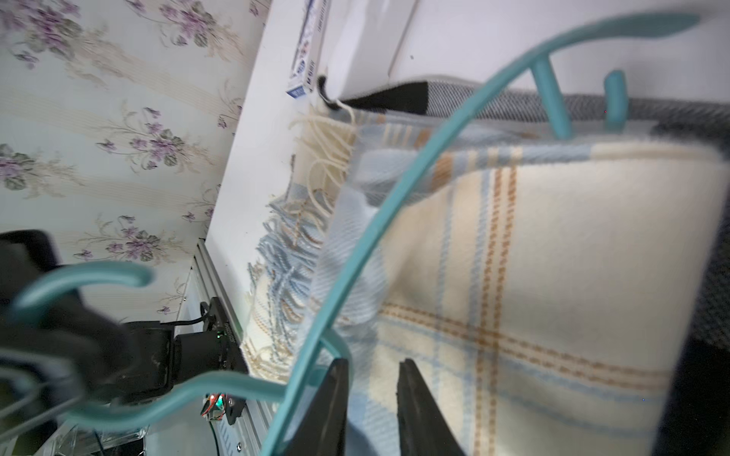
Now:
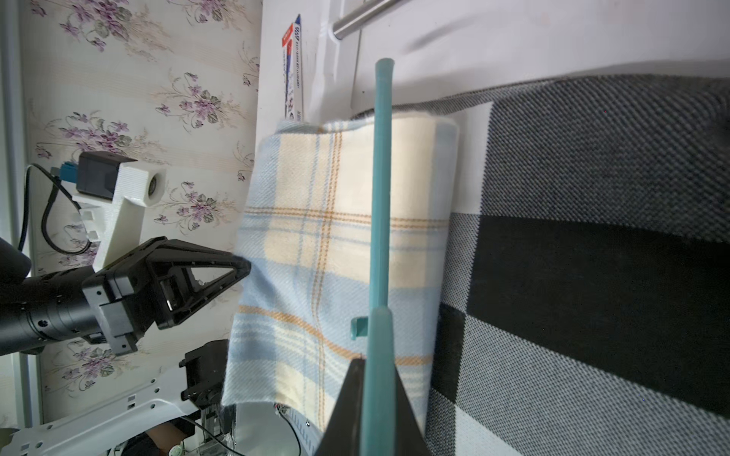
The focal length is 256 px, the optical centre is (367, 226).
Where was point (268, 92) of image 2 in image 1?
[279, 29]
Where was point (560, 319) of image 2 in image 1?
out of view
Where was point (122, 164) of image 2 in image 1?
moved
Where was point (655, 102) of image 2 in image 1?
out of view
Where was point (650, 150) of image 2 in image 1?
out of view
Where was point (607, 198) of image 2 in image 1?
out of view
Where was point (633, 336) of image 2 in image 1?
out of view
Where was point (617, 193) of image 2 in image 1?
out of view
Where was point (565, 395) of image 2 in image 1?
out of view
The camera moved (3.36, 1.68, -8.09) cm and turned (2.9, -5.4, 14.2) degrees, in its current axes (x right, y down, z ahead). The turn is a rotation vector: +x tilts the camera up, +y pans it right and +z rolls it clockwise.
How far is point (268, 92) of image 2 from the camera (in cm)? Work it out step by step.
Match in image 1: (279, 29)
Lens distortion: small, but non-square pixels can throw off triangulation
Estimated depth ≈ 56.5 cm
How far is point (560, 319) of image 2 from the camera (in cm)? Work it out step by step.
Match in image 1: out of view, so can't triangulate
Estimated depth ≈ 15.0 cm
